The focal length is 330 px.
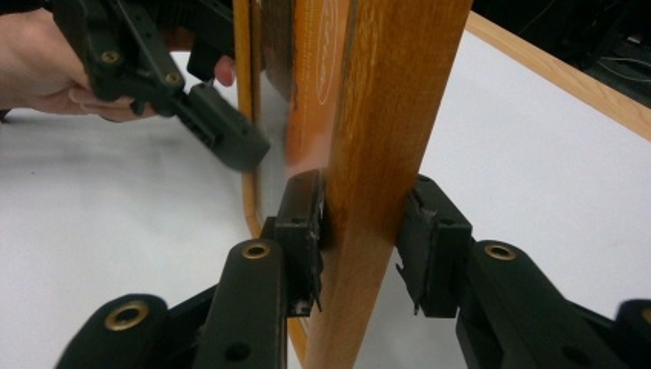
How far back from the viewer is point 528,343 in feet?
0.159

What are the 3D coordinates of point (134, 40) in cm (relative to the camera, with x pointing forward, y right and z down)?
(14.0, -8.0, -6.0)

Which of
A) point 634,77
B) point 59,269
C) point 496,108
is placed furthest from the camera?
point 634,77

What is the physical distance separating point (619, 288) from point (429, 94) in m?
0.227

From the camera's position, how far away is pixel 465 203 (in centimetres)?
24.7

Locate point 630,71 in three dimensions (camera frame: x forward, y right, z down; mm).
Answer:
(1595, 1467, -541)

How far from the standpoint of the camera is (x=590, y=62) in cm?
135.0

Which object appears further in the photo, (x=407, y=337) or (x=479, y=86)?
(x=479, y=86)

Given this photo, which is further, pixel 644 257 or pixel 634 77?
pixel 634 77

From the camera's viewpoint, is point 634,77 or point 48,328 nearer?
point 48,328

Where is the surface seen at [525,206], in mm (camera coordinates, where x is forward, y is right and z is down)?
(246, 149, 17)

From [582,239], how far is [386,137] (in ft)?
0.759

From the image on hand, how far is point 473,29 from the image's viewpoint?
46.7 cm

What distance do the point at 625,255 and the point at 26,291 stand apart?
1.241ft

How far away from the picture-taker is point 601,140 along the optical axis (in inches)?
11.65

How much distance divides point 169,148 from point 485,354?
0.272 m

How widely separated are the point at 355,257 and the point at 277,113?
7.5 centimetres

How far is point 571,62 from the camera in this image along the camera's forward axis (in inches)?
53.56

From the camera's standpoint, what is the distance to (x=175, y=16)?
17.8cm

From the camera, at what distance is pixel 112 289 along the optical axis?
19.8cm

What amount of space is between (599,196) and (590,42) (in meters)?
1.515

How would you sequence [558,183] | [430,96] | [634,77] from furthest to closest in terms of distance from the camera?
1. [634,77]
2. [558,183]
3. [430,96]

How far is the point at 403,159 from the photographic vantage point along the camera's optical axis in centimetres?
7.9
